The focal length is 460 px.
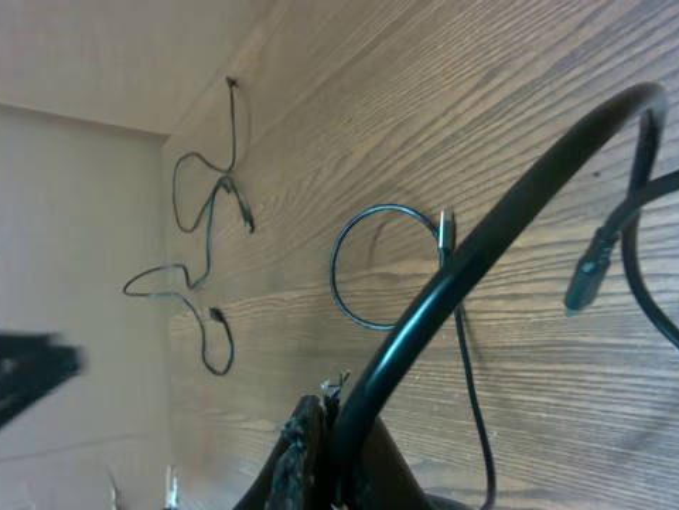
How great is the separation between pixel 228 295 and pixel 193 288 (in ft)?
0.527

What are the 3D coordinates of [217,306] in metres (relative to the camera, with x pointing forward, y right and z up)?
(0.741, -0.196, -0.083)

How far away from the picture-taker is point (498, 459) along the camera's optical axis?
31.5cm

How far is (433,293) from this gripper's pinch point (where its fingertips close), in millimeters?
39

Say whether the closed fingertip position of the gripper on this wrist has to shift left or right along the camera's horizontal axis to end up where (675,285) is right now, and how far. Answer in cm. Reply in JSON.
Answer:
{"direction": "right", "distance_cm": 17.0}

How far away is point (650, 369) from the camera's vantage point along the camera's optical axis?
0.239 metres

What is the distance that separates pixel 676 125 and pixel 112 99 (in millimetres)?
847

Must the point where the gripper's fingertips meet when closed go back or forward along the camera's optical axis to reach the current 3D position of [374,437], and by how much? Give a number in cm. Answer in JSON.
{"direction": "back", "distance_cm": 2.1}

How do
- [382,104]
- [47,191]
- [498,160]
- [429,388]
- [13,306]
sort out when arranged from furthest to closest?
[47,191] → [13,306] → [382,104] → [429,388] → [498,160]

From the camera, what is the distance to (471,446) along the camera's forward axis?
0.333 metres

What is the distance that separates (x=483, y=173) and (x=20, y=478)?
2.957 ft

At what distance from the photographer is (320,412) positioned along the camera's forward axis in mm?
82

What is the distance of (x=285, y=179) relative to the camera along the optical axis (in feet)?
1.836

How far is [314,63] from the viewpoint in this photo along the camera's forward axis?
507 millimetres

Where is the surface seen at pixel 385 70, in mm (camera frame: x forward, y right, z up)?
(412, 42, 167)

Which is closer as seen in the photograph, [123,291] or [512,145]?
[512,145]

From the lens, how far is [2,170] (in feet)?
2.747

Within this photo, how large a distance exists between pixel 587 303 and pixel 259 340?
0.440 meters

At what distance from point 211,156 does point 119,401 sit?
50.8 centimetres

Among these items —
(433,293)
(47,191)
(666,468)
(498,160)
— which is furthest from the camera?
(47,191)

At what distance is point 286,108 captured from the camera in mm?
558

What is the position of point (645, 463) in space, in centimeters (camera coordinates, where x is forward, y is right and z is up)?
(24.0, 16.4, -11.1)

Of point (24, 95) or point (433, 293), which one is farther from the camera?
point (24, 95)

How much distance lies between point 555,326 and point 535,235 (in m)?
0.058

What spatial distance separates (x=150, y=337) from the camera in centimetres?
94.4

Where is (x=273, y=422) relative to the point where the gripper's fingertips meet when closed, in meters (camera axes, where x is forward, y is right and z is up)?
(0.485, -0.084, -0.177)

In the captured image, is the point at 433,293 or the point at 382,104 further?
the point at 382,104
